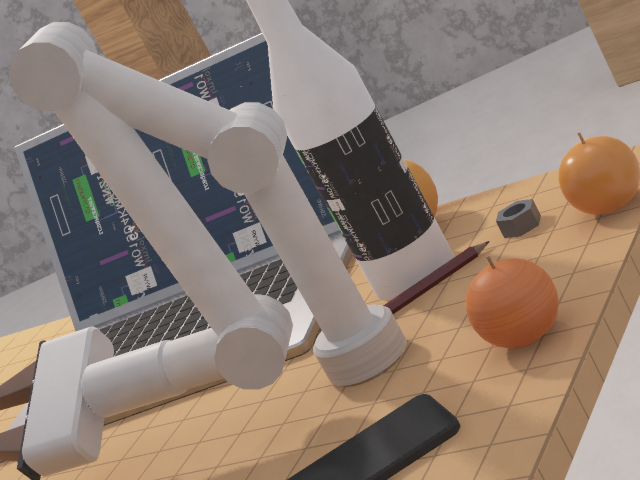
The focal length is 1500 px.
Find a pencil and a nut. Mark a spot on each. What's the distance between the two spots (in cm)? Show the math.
Pencil: at (435, 277), depth ≈ 124.4 cm
Nut: at (518, 218), depth ≈ 124.8 cm
Offset across the image ≈ 8.5 cm
Depth offset = 124.8 − 124.4 = 0.4 cm
Total distance = √(offset across the image² + depth offset²) = √(8.5² + 0.4²) = 8.5 cm
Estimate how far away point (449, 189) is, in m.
3.73
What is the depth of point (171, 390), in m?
1.14
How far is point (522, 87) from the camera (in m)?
4.17
